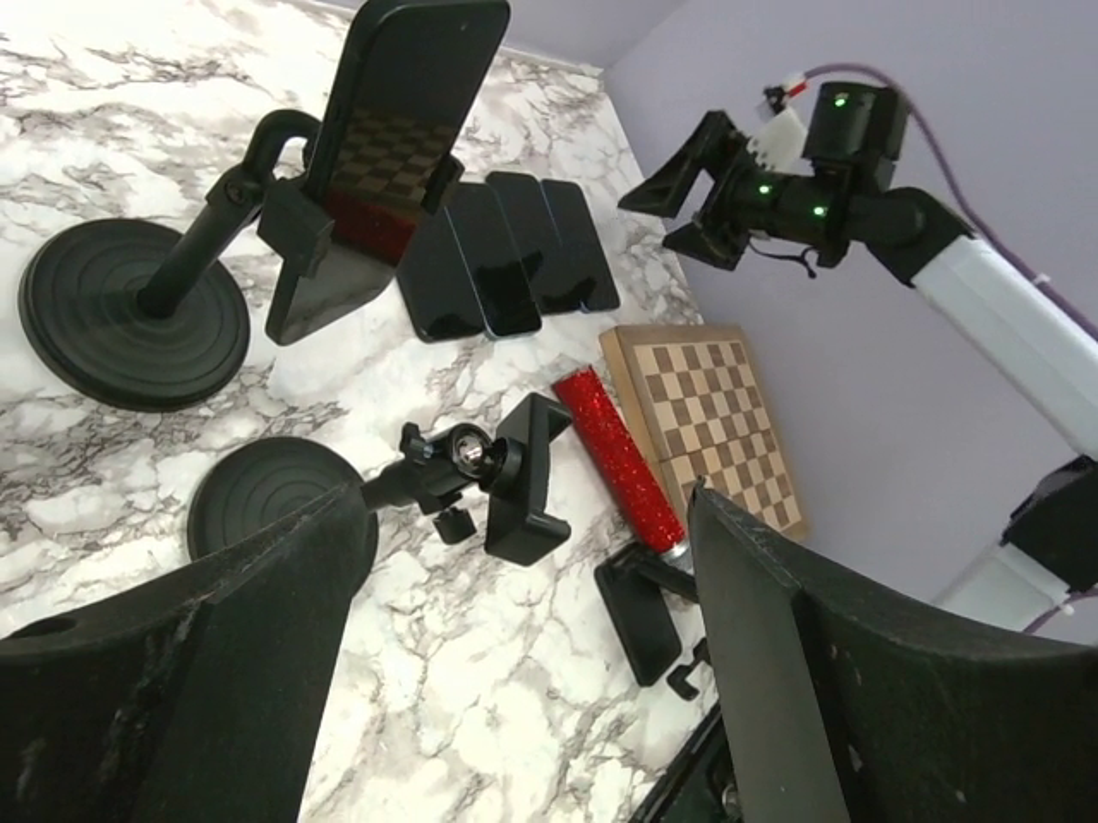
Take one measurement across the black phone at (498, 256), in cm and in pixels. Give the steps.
Physical span ≈ 14.5 cm
Edge pixels: (474, 185), (524, 332)
Span in pixels = sqrt((524 - 474)^2 + (332 - 185)^2) = 155 px
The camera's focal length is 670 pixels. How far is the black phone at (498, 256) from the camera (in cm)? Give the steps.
Depth = focal length * physical span / span in pixels = 670 * 14.5 / 155 = 62.7 cm
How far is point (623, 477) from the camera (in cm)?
60.8
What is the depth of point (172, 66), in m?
0.438
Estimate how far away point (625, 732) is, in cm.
55.6
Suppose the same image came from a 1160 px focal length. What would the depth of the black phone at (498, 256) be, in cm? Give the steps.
Depth = focal length * physical span / span in pixels = 1160 * 14.5 / 155 = 108.5 cm
